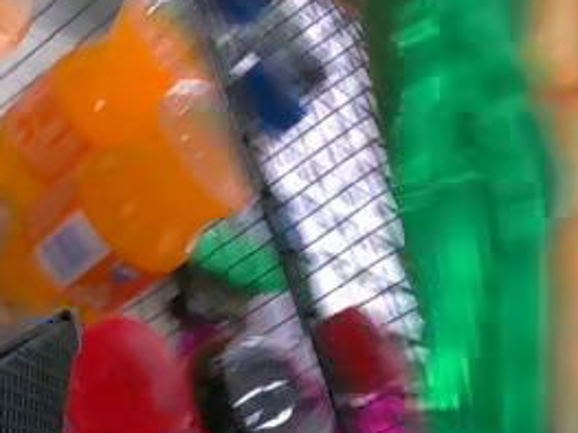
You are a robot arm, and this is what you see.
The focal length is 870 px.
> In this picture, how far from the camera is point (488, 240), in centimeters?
10.2 centimeters
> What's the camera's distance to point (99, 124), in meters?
0.386 meters
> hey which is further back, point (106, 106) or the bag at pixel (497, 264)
point (106, 106)
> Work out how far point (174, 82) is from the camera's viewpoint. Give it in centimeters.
38.2 centimeters
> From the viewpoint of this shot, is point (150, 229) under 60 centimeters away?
yes
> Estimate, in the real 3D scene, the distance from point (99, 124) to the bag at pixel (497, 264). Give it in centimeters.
30.8 centimeters
